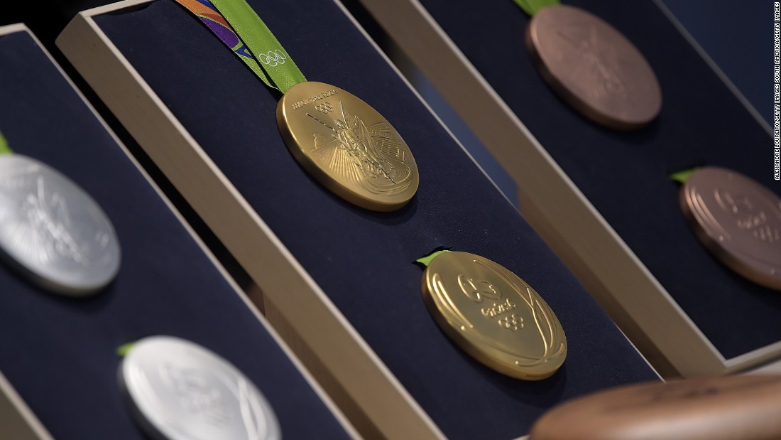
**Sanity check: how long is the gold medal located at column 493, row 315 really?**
8.3 cm

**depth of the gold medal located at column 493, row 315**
71.3 cm

